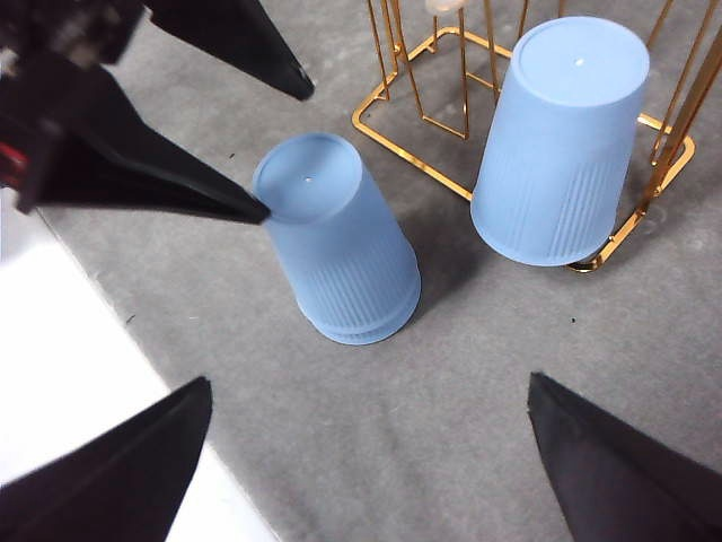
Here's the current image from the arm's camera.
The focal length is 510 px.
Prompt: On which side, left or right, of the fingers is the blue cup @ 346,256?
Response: Left.

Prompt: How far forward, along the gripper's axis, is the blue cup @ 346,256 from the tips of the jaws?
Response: 14.0 cm.

